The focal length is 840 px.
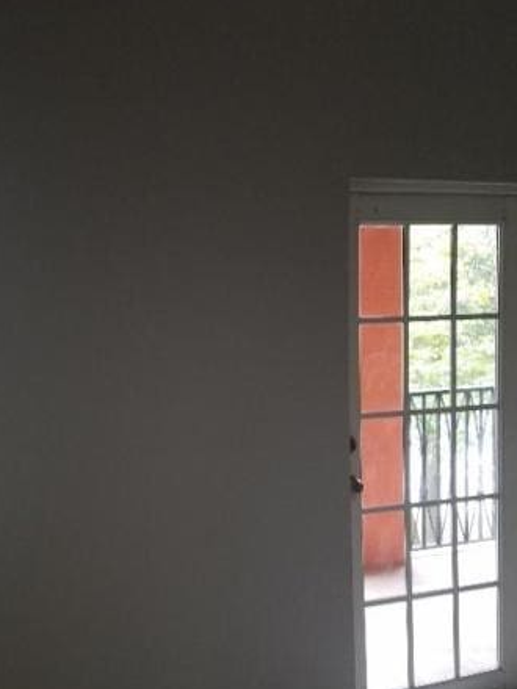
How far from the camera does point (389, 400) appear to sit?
314 cm

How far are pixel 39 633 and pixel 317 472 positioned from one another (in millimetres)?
1056

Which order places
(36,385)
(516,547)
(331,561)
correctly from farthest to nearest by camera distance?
(516,547) > (331,561) > (36,385)

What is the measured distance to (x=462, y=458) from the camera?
3.31 meters

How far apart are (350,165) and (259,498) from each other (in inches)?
45.8

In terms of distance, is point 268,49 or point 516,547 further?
point 516,547

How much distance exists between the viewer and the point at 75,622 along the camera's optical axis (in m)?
2.49

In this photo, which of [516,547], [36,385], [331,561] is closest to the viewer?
[36,385]

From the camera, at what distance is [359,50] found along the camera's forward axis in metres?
2.91

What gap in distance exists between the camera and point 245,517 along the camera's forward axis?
109 inches

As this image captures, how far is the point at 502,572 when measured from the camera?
11.2 ft

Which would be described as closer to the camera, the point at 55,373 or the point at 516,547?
the point at 55,373

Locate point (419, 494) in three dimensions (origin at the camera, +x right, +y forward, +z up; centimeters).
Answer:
(60, 322, -57)

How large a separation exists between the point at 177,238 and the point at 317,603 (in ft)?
4.38

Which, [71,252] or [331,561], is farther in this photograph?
[331,561]

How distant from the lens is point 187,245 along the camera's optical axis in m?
2.64

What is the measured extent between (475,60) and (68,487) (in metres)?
2.09

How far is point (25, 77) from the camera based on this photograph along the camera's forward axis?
2.39 meters

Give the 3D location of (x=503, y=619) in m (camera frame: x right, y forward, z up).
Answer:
(0.98, 3.43, -1.11)

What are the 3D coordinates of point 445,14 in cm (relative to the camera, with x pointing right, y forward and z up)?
(65, 307, 115)

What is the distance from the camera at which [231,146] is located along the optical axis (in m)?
2.70

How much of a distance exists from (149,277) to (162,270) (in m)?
0.05

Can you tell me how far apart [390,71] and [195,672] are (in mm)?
2120
